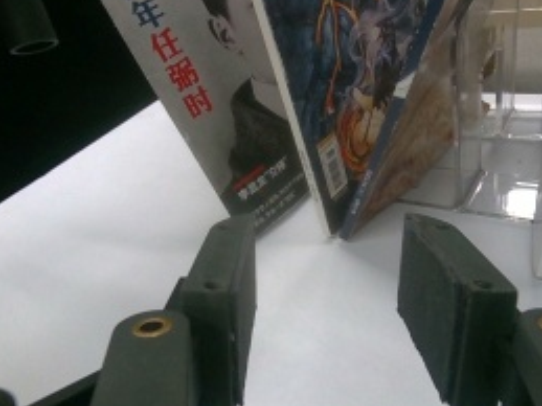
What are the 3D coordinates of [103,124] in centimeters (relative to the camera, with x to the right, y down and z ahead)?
(-53.2, -25.0, 148.3)

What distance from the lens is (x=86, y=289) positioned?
13.21 inches

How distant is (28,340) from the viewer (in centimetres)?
30.6

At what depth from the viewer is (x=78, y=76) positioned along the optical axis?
1.389 meters

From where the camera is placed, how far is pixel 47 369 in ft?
0.917

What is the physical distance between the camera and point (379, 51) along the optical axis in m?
0.309

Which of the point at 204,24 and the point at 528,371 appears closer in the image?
the point at 528,371

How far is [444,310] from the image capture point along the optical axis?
75 millimetres

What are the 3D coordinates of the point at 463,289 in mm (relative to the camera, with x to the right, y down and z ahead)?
(31, 14, 71)

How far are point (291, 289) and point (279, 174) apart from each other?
0.372 ft

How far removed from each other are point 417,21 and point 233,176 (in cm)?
18.1

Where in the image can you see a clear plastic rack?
(505, 166)

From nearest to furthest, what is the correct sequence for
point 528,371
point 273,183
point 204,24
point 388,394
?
point 528,371, point 388,394, point 204,24, point 273,183

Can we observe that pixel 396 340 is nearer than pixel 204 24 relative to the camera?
Yes

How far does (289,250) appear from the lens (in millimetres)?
313

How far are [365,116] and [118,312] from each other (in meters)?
0.212

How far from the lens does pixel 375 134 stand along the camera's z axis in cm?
31.7
